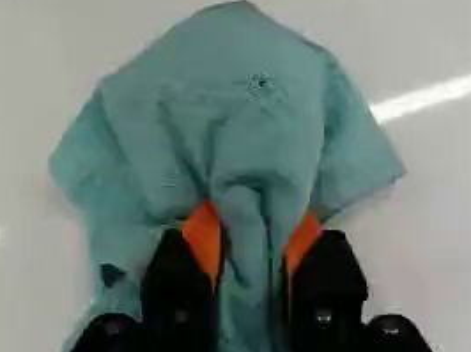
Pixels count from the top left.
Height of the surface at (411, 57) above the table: 0 cm.
